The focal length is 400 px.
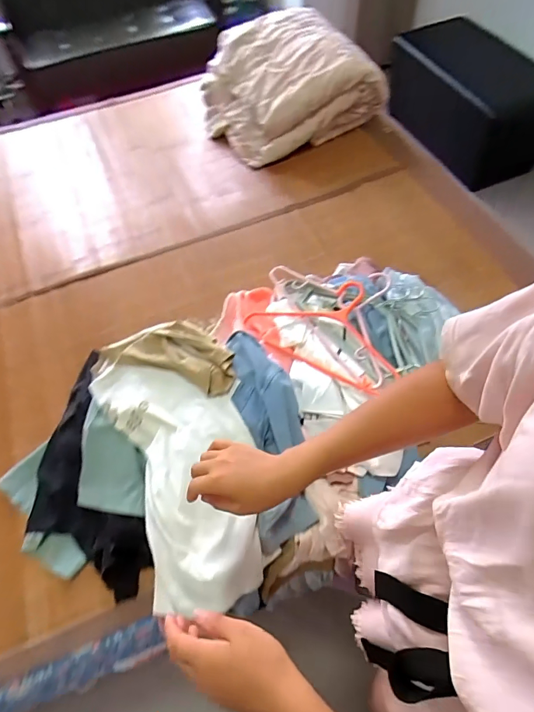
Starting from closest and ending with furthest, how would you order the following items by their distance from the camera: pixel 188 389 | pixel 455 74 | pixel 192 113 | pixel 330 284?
pixel 188 389, pixel 330 284, pixel 192 113, pixel 455 74

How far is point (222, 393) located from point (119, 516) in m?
0.310

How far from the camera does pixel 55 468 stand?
31.98 inches

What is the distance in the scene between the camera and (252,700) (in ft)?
1.056

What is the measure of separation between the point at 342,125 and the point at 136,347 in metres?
1.085

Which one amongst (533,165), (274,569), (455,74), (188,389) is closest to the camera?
(274,569)

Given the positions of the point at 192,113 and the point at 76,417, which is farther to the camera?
the point at 192,113

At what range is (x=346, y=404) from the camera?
798mm

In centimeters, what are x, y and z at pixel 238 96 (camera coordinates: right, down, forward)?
(-9.1, -82.1, 134.7)

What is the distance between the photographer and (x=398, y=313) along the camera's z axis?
3.029ft

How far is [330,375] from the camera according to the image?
819mm

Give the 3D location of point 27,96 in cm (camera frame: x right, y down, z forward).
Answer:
(-120.6, -128.5, 212.9)

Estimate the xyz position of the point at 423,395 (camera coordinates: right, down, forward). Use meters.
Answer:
(0.159, 0.043, 0.398)

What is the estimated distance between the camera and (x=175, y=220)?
4.037 ft

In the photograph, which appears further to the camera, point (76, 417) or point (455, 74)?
point (455, 74)

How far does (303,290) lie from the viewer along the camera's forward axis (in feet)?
3.177

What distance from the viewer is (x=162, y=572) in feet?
2.234

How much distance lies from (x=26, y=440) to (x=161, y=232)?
688 mm

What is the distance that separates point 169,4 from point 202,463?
7.733 ft

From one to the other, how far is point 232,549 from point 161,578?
14.2 centimetres

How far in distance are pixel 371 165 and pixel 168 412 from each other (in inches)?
43.69

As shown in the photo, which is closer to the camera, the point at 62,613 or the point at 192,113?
the point at 62,613

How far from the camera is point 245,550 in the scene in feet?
2.205
